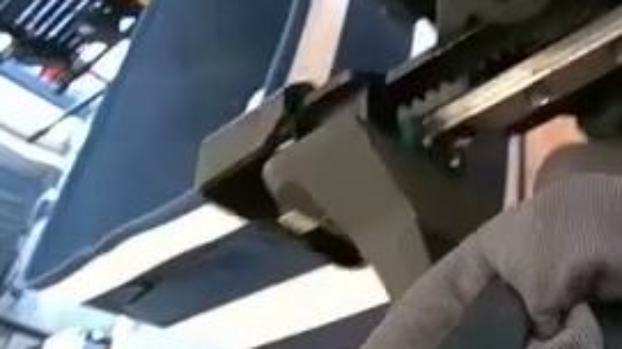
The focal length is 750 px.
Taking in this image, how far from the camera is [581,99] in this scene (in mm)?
148

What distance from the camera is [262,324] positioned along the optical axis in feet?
1.85

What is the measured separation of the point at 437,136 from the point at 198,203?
26.0cm

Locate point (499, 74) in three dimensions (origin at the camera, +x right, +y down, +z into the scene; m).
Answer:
(0.039, -0.021, 0.150)

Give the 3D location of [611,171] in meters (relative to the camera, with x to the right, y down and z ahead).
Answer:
(0.054, -0.001, 0.127)

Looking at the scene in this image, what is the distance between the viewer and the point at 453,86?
157 mm

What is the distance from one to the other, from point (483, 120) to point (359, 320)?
400 millimetres

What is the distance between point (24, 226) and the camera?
18.553 feet

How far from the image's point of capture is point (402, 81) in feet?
0.54

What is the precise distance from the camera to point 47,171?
230.02 inches

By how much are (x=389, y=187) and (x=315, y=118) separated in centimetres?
2.9

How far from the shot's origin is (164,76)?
718mm

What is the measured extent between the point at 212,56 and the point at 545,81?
0.64m

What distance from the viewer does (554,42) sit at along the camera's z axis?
142 millimetres

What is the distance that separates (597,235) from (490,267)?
0.02m

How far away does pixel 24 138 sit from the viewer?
569.6cm

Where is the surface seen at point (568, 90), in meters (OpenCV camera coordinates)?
(0.052, -0.017, 0.145)
